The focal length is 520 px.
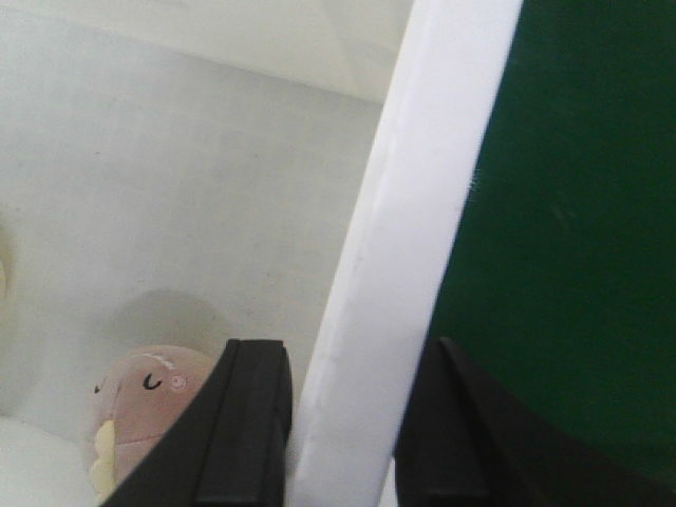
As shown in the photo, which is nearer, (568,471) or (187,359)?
(568,471)

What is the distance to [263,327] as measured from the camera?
0.318 metres

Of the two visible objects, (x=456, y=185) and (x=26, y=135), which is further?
(x=26, y=135)

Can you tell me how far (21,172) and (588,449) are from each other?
14.20 inches

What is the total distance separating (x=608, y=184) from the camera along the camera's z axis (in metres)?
0.342

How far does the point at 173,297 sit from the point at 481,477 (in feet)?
0.906

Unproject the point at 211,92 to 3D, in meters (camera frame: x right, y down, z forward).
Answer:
(-0.080, -0.091, 0.329)

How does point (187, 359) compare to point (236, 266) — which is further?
point (236, 266)

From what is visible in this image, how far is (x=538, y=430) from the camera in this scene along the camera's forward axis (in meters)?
0.080

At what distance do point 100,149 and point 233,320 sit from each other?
138mm

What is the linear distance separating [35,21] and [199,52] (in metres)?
0.114

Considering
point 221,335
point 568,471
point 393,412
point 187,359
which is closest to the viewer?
point 568,471

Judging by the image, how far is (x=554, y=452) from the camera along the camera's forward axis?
0.074 meters

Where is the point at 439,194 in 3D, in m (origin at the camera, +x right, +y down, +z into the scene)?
(0.019, -0.008, 0.099)

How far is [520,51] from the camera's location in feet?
1.152

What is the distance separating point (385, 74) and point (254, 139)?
4.08 inches

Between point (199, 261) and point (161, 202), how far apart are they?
4.5 cm

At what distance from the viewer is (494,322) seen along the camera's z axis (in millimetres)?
338

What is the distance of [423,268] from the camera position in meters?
0.099

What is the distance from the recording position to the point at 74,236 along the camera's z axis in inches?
13.12

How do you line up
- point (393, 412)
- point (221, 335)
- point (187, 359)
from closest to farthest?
1. point (393, 412)
2. point (187, 359)
3. point (221, 335)

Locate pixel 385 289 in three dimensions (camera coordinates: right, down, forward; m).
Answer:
(0.008, 0.010, 0.098)

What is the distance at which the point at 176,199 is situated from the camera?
330 mm
